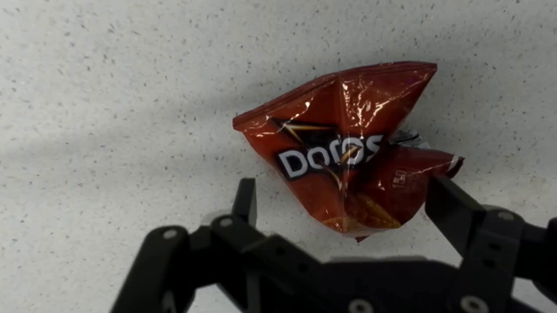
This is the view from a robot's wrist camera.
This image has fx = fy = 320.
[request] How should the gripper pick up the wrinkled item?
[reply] Close the fingers gently around it so that it isn't crushed any further.
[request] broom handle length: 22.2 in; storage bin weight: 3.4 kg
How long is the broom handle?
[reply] 22.2 in
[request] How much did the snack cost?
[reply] I can't tell its price from the photo.
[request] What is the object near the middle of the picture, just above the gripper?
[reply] It is a crumpled red Doritos bag.
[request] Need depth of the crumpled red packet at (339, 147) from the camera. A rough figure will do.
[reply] 7 inches
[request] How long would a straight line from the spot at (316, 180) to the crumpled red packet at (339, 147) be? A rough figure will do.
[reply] 1 inch
